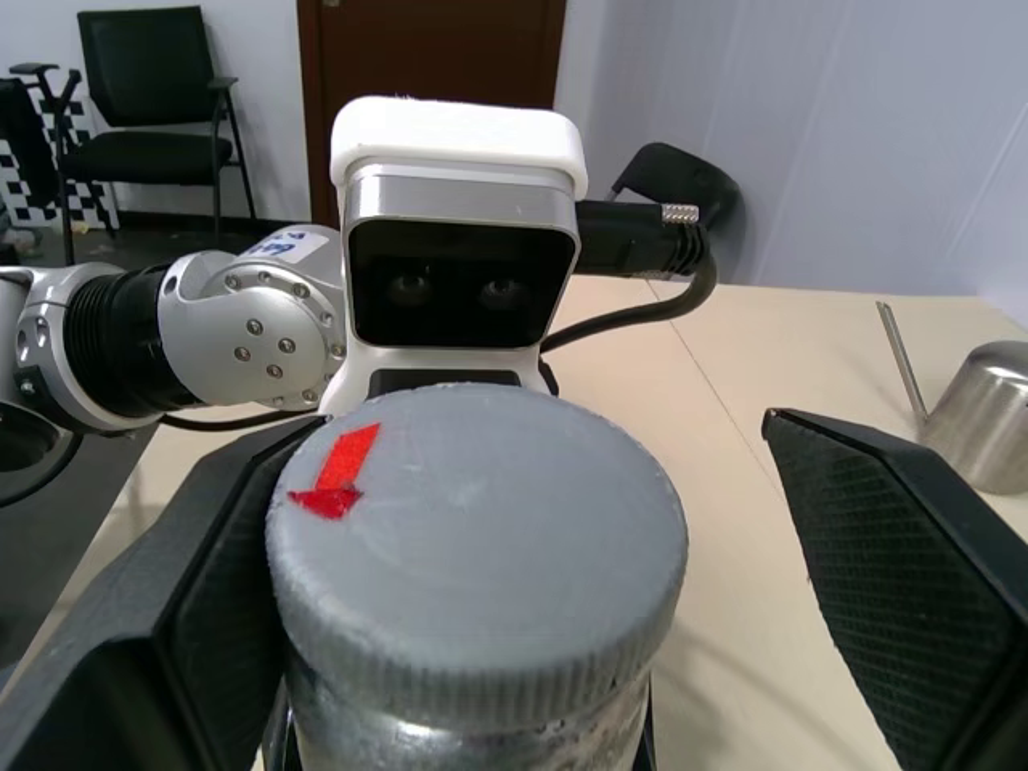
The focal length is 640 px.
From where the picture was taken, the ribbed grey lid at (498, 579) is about 6.2 centimeters away.
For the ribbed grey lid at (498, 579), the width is 4.3 centimeters.
